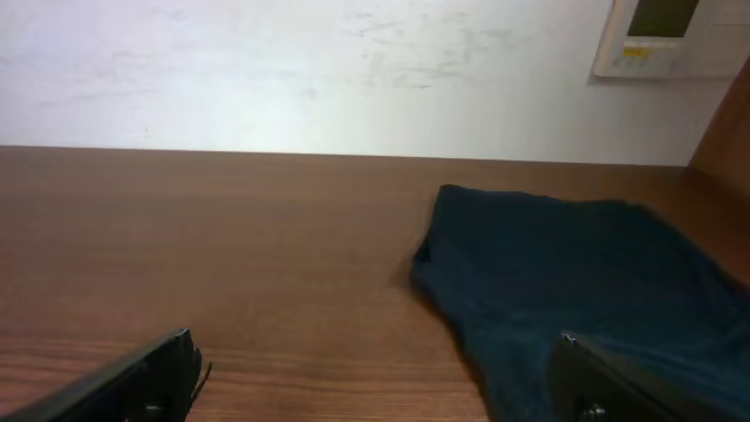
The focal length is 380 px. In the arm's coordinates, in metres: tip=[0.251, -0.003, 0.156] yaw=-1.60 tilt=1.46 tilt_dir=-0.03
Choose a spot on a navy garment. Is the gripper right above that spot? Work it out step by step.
Navy garment: at (537, 265)
Going straight down, the gripper lands: below the image
Gap right in the image ≈ 0.174 m
Gap up in the image ≈ 0.245 m
Image right, in the arm's axes = (cos(yaw), sin(yaw)) = (cos(-1.60), sin(-1.60)) = (-0.029, -1.000)
Image up, in the arm's axes = (-sin(yaw), cos(yaw)) = (1.000, -0.029)
Move = gap right × image right + gap up × image up = 0.174 × (-0.029, -1.000) + 0.245 × (1.000, -0.029) = (0.240, -0.181) m
New position = tip + move = (0.251, -0.003) + (0.240, -0.181) = (0.491, -0.184) m
Length of the move = √(0.240² + (-0.181)²) = 0.301 m
Lined up (within 0.02 m)? 0.301 ≥ 0.02, so no
